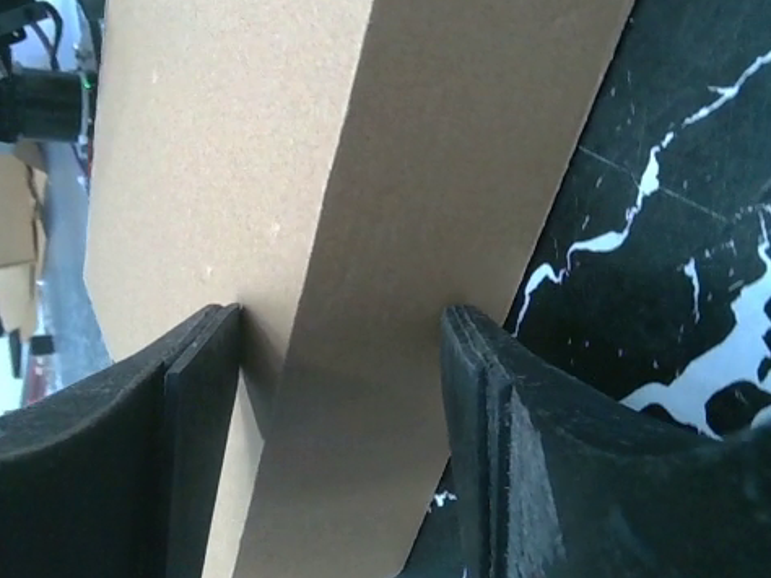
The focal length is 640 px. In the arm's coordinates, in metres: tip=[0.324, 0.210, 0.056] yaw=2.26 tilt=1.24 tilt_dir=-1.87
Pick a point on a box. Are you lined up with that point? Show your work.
Box: at (361, 44)
Spot straight below the gripper: (340, 317)
Gap right in the image ≈ 0.037 m
Gap up in the image ≈ 0.050 m
Image right, in the arm's axes = (cos(yaw), sin(yaw)) = (cos(2.26), sin(2.26)) = (-0.636, 0.772)
Image up, in the arm's axes = (-sin(yaw), cos(yaw)) = (-0.772, -0.636)
Move = gap right * image right + gap up * image up = 0.037 * (-0.636, 0.772) + 0.050 * (-0.772, -0.636) = (-0.062, -0.003) m
Target = tip + move = (0.324, 0.210) + (-0.062, -0.003) = (0.262, 0.207) m
Length of the move = sqrt((-0.062)^2 + (-0.003)^2) = 0.062 m
Lined up (within 0.02 m)? 0.062 >= 0.02, so no
